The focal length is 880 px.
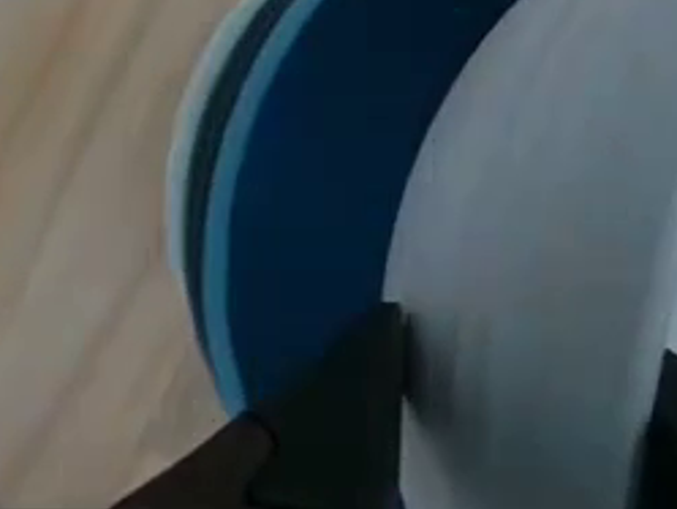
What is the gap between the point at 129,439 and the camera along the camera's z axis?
28.4 centimetres

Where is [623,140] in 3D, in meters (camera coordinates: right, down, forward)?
(0.026, -0.010, 0.078)

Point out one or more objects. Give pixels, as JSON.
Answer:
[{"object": "blue bowl", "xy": [333, 88]}]

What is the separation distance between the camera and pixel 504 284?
0.09 metres

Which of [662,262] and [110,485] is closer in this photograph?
[662,262]

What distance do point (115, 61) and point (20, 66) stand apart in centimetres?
2.5

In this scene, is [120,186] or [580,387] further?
[120,186]

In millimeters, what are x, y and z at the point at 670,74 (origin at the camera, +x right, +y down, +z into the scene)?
(29, -16, 75)

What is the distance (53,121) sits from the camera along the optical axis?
0.837 feet

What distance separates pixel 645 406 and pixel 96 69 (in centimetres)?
21.4

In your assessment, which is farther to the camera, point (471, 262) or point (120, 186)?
point (120, 186)

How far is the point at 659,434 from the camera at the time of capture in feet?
0.24

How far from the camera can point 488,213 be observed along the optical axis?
0.305 feet

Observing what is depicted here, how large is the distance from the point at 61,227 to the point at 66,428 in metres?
0.06

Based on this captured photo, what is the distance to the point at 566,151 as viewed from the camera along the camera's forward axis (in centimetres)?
8.4

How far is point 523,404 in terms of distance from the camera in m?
0.08

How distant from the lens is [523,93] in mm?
95
